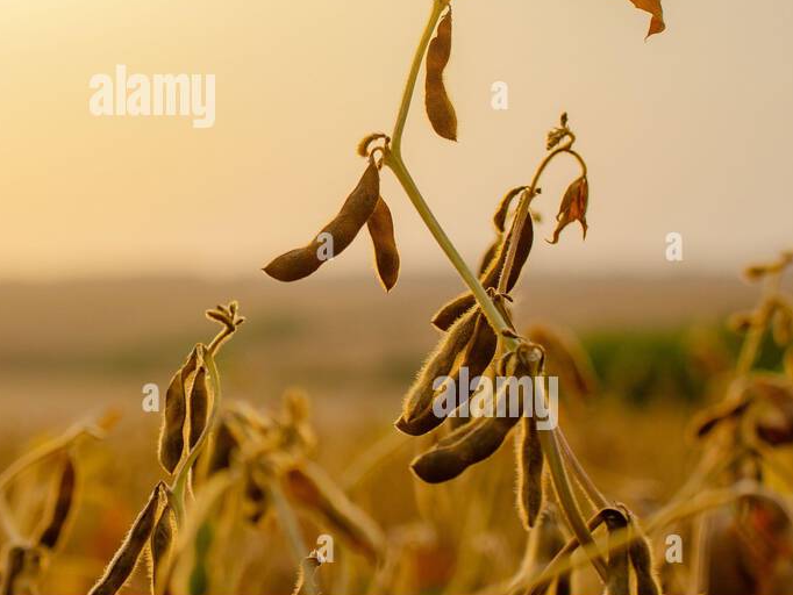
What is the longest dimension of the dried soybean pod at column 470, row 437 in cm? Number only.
4.4
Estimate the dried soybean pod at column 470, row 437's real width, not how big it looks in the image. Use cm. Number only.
1.1
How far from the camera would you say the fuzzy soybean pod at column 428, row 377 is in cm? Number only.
67.9
